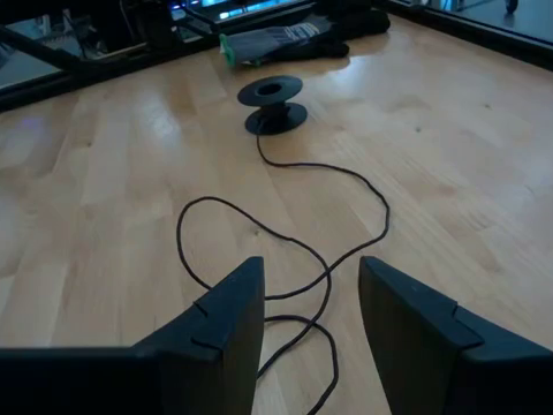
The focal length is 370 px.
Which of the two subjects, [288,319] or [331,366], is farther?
[288,319]

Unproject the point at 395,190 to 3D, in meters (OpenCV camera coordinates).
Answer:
(0.087, -0.012, 0.272)

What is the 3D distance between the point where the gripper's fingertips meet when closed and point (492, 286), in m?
0.14

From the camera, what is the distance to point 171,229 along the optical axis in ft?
0.95

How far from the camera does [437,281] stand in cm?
20.6

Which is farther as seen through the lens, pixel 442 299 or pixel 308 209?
pixel 308 209

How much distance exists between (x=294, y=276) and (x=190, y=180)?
0.16 m

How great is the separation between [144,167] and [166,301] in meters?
0.18

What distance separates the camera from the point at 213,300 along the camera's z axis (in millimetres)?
76

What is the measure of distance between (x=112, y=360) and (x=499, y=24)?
0.54m

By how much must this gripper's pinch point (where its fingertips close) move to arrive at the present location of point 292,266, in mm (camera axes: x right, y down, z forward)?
(-1, 18, 127)

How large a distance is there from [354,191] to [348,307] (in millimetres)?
102

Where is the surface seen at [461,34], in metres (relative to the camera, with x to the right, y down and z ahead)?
(0.234, -0.220, 0.471)

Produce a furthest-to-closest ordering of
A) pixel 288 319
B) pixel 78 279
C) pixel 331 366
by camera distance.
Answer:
pixel 78 279 > pixel 288 319 > pixel 331 366

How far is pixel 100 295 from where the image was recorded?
0.824 ft

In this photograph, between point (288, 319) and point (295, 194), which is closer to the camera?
point (288, 319)

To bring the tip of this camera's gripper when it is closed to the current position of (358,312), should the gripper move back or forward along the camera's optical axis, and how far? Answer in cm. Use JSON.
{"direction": "forward", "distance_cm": 9.2}

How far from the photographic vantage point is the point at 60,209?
34.7 cm

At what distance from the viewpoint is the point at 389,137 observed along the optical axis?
12.92 inches

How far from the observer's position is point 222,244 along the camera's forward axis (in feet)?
0.87

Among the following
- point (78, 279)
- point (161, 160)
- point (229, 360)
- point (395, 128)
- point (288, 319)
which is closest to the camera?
point (229, 360)

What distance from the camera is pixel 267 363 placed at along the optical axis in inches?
7.41

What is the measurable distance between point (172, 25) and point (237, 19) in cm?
11.2

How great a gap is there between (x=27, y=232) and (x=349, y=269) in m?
0.28

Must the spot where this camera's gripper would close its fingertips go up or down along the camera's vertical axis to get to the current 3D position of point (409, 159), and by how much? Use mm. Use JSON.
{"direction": "up", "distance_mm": 57}

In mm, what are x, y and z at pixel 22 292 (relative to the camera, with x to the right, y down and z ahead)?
(-185, 62, 269)

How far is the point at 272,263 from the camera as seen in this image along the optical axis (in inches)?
9.51
